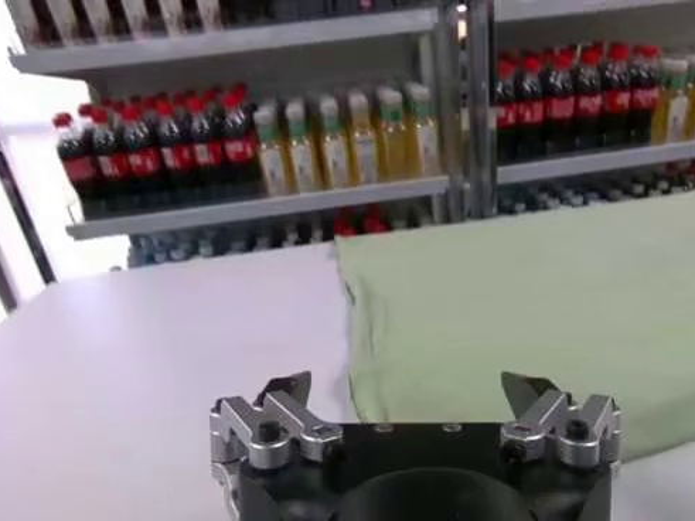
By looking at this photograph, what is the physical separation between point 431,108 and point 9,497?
1004 mm

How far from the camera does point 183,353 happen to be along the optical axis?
41.0 centimetres

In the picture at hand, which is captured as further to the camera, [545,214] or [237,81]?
[237,81]

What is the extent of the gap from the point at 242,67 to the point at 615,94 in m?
0.96

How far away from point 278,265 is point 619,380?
0.37 m

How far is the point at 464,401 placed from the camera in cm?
30.8

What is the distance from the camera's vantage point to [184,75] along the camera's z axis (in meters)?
1.31

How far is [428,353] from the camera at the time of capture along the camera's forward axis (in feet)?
1.18

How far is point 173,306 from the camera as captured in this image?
0.49 m

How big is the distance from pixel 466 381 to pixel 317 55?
1189 millimetres

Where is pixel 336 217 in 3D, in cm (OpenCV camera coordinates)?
(-2.8, -11.5, 126.1)

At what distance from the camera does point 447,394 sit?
316 millimetres

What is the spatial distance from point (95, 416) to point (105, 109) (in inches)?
37.21

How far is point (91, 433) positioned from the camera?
332 mm

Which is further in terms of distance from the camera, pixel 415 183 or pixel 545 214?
pixel 415 183

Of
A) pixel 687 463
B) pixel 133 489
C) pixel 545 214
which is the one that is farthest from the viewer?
pixel 545 214

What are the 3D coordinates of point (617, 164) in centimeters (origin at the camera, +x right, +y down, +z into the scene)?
(66.6, -23.5, 110.4)

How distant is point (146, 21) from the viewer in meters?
1.00

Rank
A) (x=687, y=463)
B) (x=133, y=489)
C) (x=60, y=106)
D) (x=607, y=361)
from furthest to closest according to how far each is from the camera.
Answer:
(x=60, y=106) > (x=607, y=361) > (x=133, y=489) > (x=687, y=463)

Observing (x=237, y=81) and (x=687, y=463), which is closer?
(x=687, y=463)

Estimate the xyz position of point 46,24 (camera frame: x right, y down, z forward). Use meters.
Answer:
(-0.617, -0.483, 1.004)

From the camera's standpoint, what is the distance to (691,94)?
107.3cm

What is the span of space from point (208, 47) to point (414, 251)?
0.73 metres
